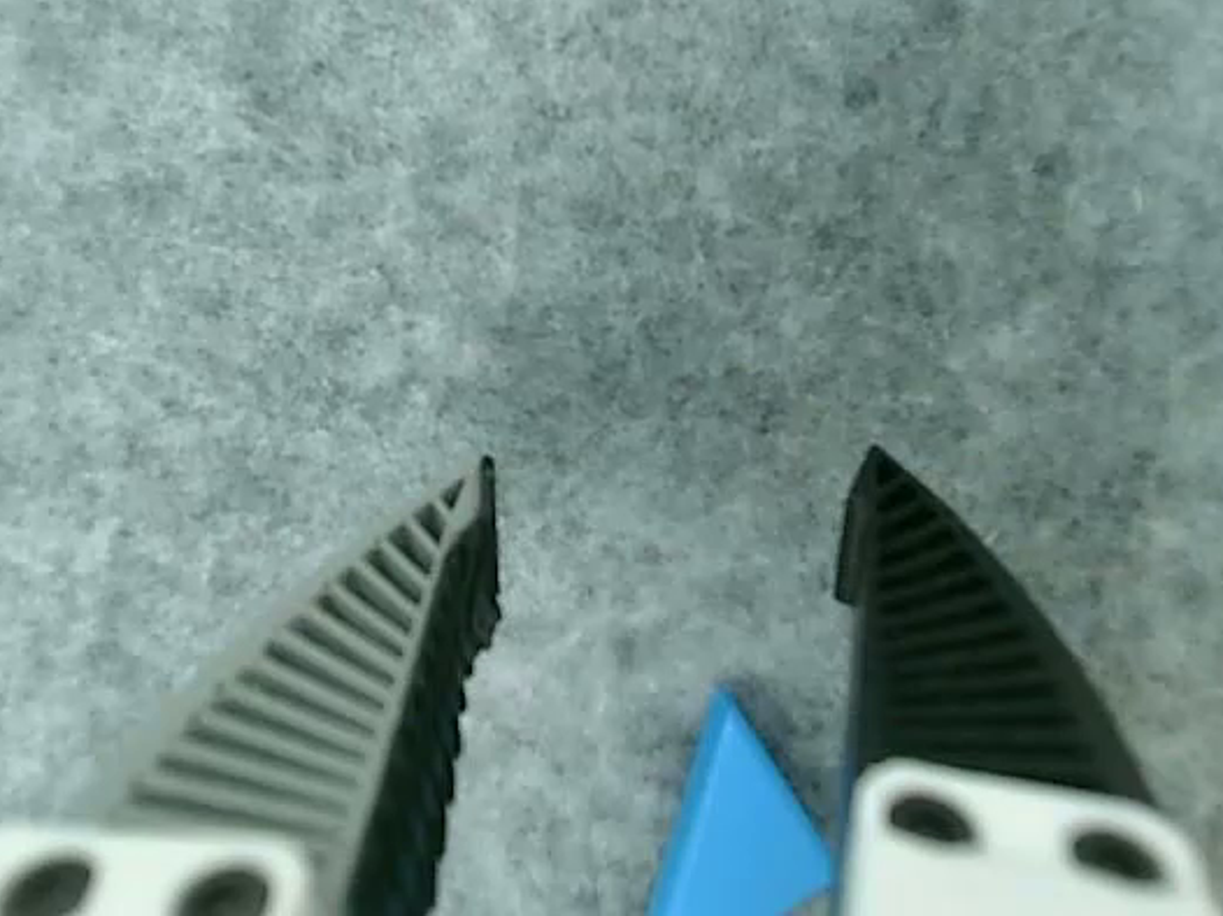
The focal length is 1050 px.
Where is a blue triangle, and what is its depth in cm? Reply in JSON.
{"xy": [749, 856], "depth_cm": 14.5}
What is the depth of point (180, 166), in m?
0.129
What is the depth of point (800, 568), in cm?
14.6
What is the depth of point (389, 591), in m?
0.098
